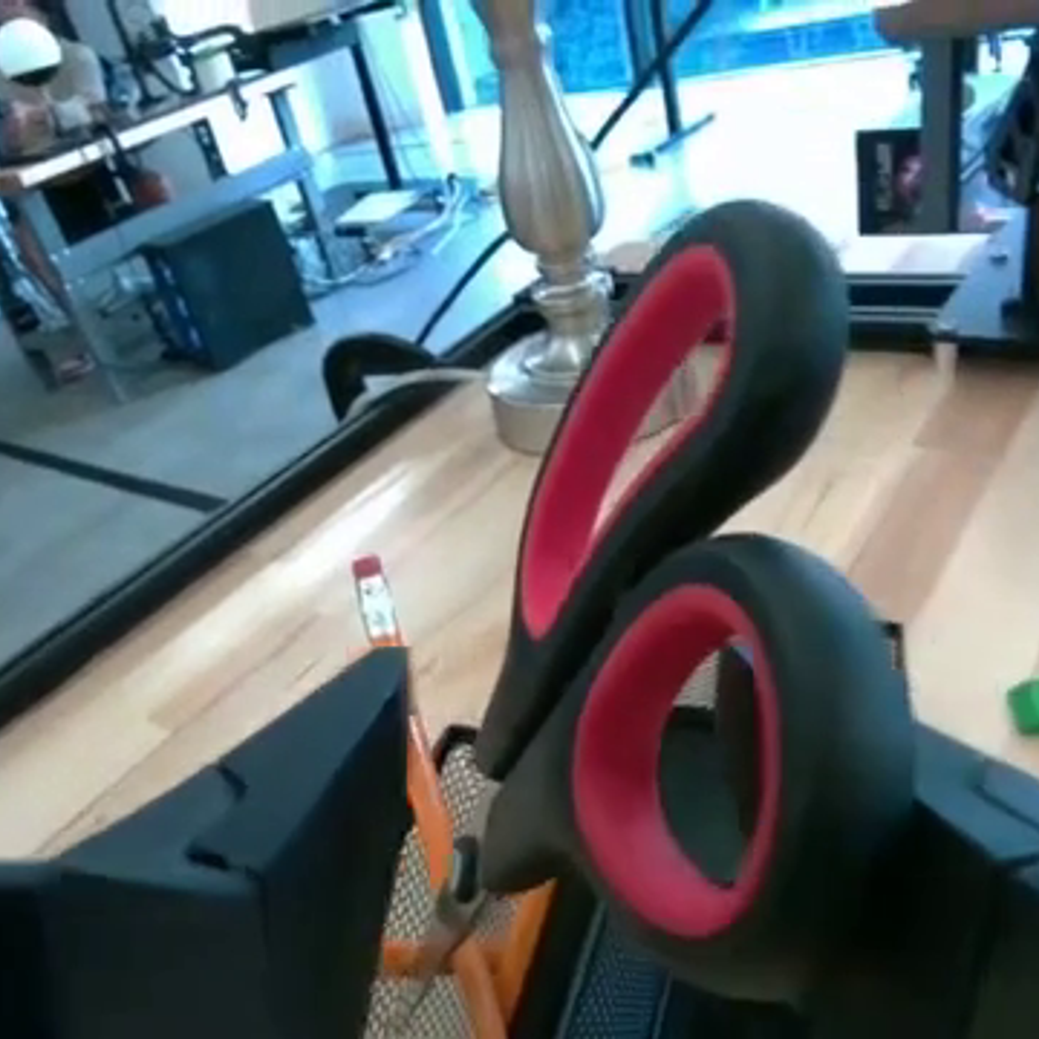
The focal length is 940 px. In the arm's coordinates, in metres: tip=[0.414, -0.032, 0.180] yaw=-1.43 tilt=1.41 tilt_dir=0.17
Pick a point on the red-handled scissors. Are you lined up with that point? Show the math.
Red-handled scissors: at (645, 593)
Where the gripper would land if it went straight down: (568, 689)
Gap right in the picture ≈ 0.009 m
Gap up in the picture ≈ -0.014 m, ignoring height (the point only appears above the landing spot because of the viewpoint)
Picture right, in the arm's axes = (cos(yaw), sin(yaw)) = (cos(-1.43), sin(-1.43)) = (0.140, -0.990)
Picture up, in the arm's axes = (-sin(yaw), cos(yaw)) = (0.990, 0.140)
Move = gap right × picture right + gap up × picture up = 0.009 × (0.140, -0.990) + (-0.014) × (0.990, 0.140) = (-0.013, -0.011) m
New position = tip + move = (0.414, -0.032) + (-0.013, -0.011) = (0.401, -0.043) m
Length of the move = √((-0.013)² + (-0.011)²) = 0.017 m
Lined up (within 0.02 m)? 0.017 < 0.02, so yes
